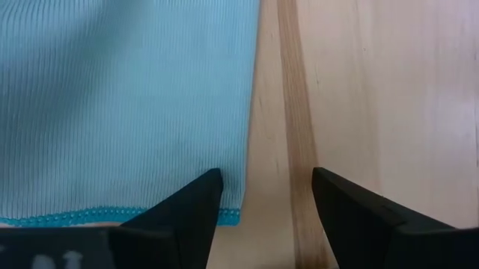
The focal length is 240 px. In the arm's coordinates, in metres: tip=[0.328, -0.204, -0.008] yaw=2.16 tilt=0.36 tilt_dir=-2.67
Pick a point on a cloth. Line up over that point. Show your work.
Cloth: at (128, 97)
Going straight down, the gripper lands at: (264, 179)
Error right in the image ≈ -0.057 m
Error up in the image ≈ 0.036 m
Image right, in the arm's axes = (cos(yaw), sin(yaw)) = (cos(2.16), sin(2.16)) = (-0.556, 0.831)
Image up, in the arm's axes = (-sin(yaw), cos(yaw)) = (-0.831, -0.556)
Move = error right · image right + error up · image up = -0.057 · (-0.556, 0.831) + 0.036 · (-0.831, -0.556) = (0.002, -0.067) m
Target = tip + move = (0.328, -0.204) + (0.002, -0.067) = (0.330, -0.271) m
Length of the move = √(0.002² + (-0.067)²) = 0.067 m
Lined up before moving (within 0.02 m)? 0.067 ≥ 0.02, so no
